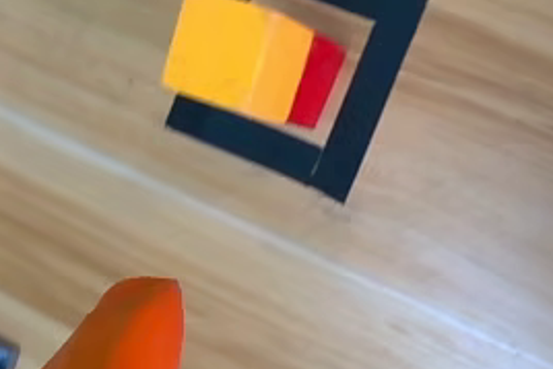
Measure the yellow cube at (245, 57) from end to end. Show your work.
True span: about 5.2 cm
Opposite edges: (175, 34), (300, 75)
Span in the image = sqrt((300 - 175)^2 + (75 - 34)^2) = 132 px
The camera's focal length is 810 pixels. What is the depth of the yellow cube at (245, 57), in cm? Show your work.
Distance = focal length * true span / span in the image = 810 * 5.2 / 132 = 31.9 cm
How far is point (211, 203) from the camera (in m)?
0.399
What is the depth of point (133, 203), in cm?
41.1
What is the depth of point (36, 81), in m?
0.422
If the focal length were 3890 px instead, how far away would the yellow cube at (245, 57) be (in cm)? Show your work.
Distance = focal length * true span / span in the image = 3890 * 5.2 / 132 = 153.2 cm
